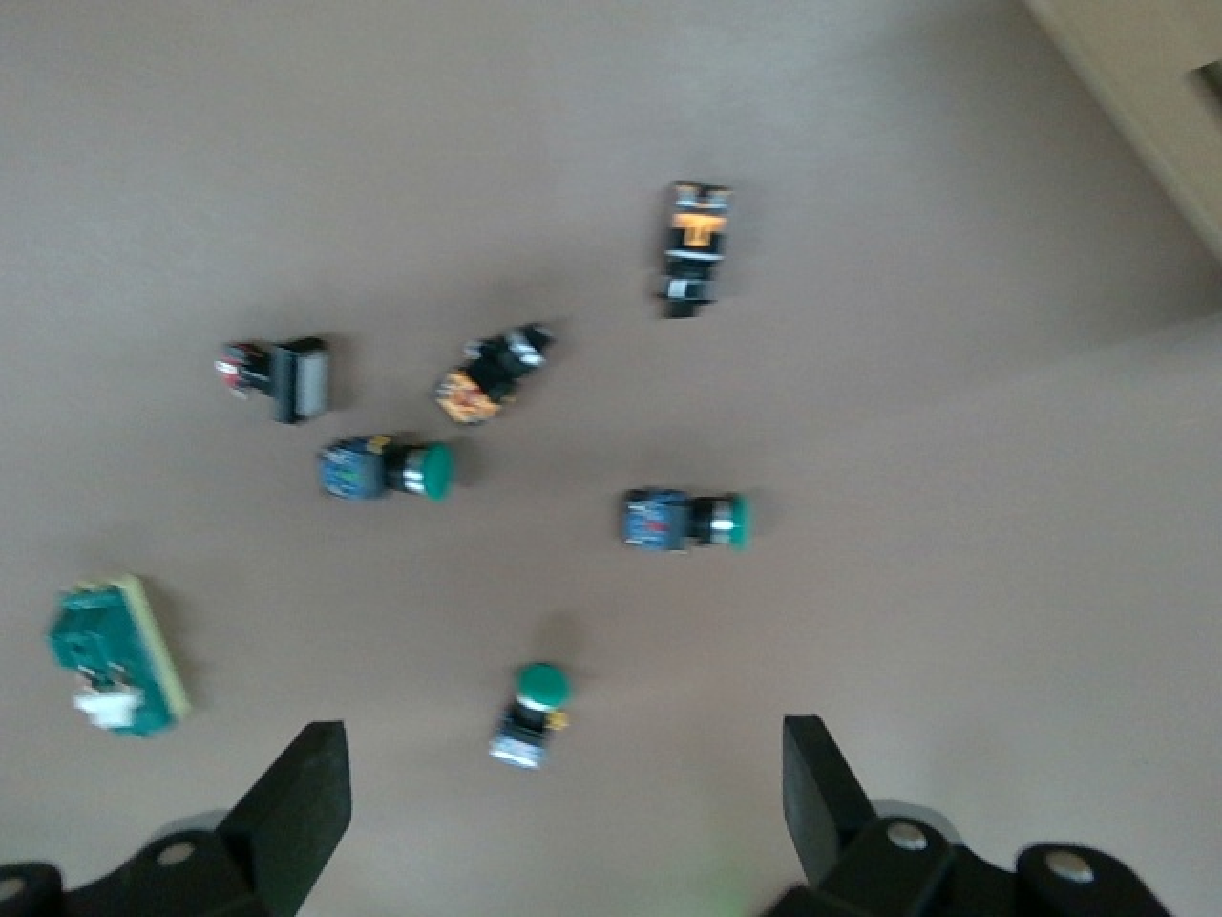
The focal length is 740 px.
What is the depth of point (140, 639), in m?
0.535
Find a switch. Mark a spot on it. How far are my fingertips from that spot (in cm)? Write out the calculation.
Where the fingertips would meet: at (566, 730), depth ≈ 16.4 cm
Switch: at (115, 660), depth ≈ 51.5 cm
Ahead = object depth - fingertip depth = 51.5 - 16.4 = 35.1 cm
Right of the fingertips ≈ -34.1 cm
Down from the fingertips ≈ 8.0 cm
Total distance = sqrt(ahead^2 + right^2 + down^2) = sqrt(35.1^2 + (-34.1)^2 + 8.0^2) = 49.6 cm
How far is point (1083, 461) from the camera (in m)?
0.485
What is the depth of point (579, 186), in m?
0.434
